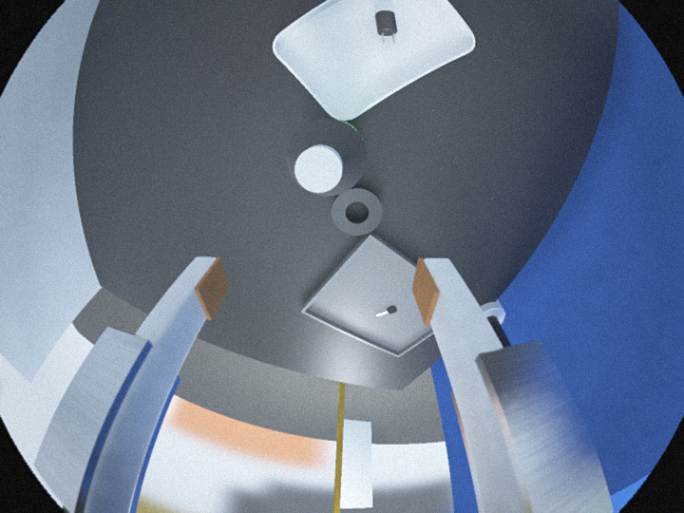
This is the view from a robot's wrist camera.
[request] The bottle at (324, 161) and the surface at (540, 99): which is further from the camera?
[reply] the surface at (540, 99)
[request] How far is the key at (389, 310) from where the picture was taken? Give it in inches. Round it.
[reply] 17 inches
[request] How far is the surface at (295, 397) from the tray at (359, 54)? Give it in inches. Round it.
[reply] 110 inches
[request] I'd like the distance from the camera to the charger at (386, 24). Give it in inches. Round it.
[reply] 7 inches
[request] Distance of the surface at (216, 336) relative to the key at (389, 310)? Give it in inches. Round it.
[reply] 17 inches
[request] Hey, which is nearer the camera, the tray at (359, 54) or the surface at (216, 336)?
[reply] the tray at (359, 54)
